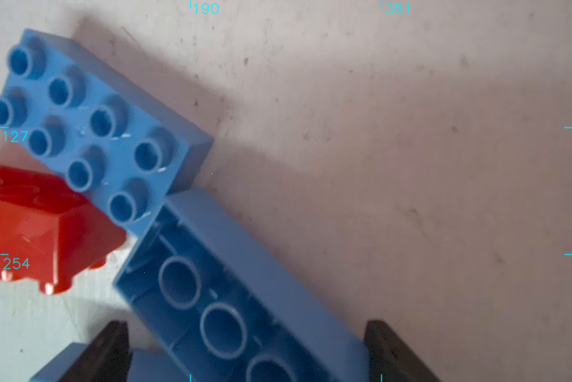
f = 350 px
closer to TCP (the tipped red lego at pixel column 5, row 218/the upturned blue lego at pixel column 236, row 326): The upturned blue lego
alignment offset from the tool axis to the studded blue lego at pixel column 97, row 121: Left 1.6 in and up 1.8 in
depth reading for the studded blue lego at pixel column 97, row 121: 4.0 in
